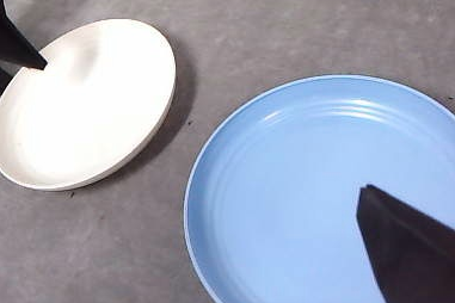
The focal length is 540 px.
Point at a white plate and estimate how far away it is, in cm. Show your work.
Location: (85, 103)
Edge pixels: (7, 179), (162, 34)
Apparent span = sqrt((162 - 7)^2 + (179 - 34)^2) = 212 px
Physical span ≈ 19.7 cm
Distance = focal length * physical span / apparent span = 540 * 19.7 / 212 = 50.2 cm
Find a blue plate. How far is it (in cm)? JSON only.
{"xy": [342, 212], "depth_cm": 36.7}
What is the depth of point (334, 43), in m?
0.464
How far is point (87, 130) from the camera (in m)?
0.513
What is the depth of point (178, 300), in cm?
37.9
